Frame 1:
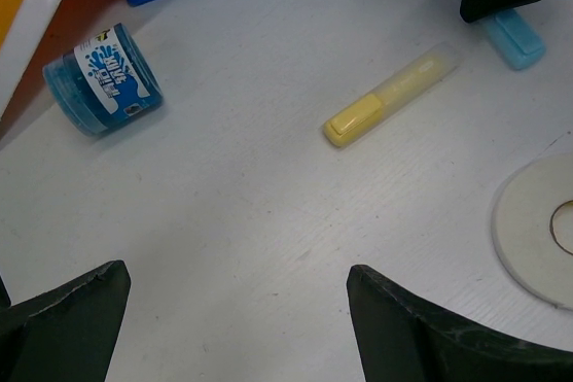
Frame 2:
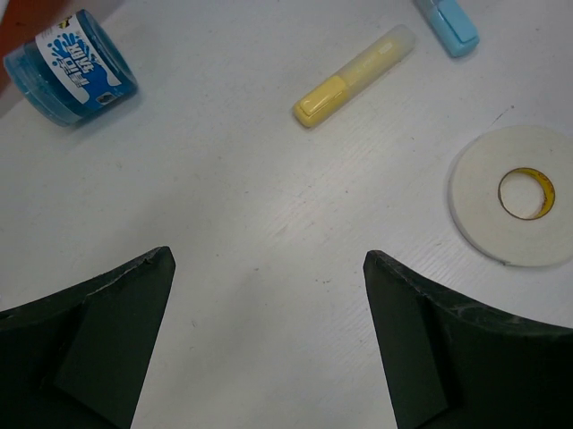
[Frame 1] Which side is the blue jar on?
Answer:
Left.
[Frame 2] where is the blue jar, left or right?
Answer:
Left.
